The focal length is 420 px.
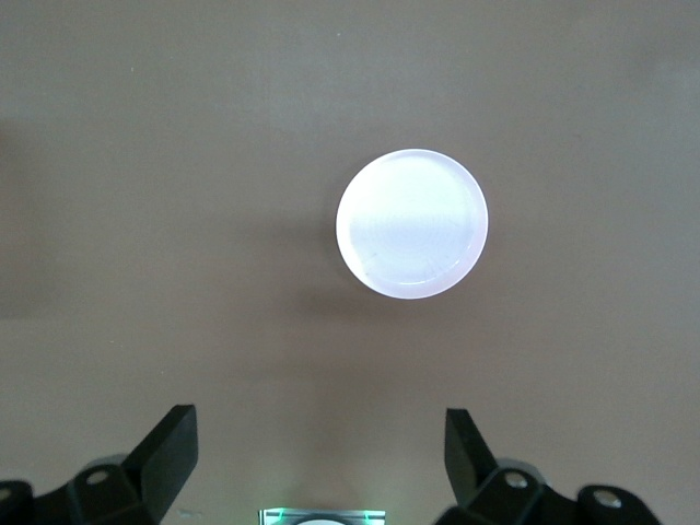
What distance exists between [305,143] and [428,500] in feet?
1.810

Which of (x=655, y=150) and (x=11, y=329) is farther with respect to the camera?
(x=11, y=329)

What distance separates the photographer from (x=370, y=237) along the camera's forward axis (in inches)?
20.89

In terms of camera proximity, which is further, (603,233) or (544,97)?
(603,233)

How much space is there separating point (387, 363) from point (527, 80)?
1.295 feet

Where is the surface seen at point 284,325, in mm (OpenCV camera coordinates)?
(-91, 82, 568)

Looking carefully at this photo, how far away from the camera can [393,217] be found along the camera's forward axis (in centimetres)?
52.4

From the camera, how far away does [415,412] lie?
60.3 cm

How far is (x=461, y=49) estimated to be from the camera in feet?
1.573

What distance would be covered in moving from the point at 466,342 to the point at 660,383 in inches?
11.21

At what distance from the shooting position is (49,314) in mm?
563

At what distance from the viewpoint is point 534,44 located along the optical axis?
0.478 m

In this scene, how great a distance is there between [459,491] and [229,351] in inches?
19.48

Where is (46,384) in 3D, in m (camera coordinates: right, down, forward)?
(-0.432, 0.169, 0.591)

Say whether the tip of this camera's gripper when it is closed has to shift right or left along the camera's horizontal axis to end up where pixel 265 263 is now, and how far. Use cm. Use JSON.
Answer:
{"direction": "left", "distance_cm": 10.2}

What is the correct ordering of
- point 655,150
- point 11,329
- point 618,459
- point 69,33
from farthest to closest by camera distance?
point 618,459, point 11,329, point 655,150, point 69,33

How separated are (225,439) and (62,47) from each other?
21.27 inches

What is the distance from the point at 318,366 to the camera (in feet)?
1.915

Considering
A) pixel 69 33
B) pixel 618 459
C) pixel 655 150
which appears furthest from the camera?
pixel 618 459

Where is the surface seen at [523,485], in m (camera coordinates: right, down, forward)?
(0.041, 0.053, 0.101)

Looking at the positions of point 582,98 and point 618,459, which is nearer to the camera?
point 582,98

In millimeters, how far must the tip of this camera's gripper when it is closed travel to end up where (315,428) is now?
481

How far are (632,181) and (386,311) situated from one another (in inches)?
13.62

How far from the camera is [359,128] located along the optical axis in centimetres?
50.2

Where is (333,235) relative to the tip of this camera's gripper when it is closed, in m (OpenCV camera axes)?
(-0.014, -0.096, 0.372)

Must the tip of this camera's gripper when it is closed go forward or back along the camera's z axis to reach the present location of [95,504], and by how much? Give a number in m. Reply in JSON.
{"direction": "back", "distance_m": 0.068}

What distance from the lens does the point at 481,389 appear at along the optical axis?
59.3 cm
